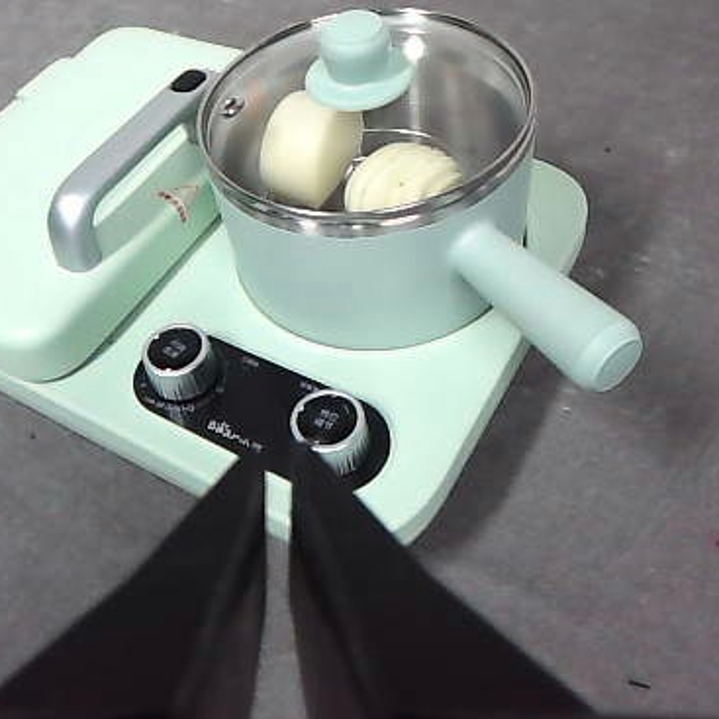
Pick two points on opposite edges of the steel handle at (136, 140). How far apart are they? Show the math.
Real span ~ 12.7 cm
Edges: (56, 258), (186, 69)
Apparent span = sqrt((186 - 56)**2 + (258 - 69)**2) = 229 px
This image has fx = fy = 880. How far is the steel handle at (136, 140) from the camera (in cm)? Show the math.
Depth = focal length * real span / apparent span = 880 * 12.7 / 229 = 48.8 cm
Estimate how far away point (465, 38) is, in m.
0.44
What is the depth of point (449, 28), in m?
0.44
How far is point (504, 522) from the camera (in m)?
0.41
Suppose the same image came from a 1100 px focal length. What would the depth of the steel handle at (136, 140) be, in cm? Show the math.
Depth = focal length * real span / apparent span = 1100 * 12.7 / 229 = 61.0 cm
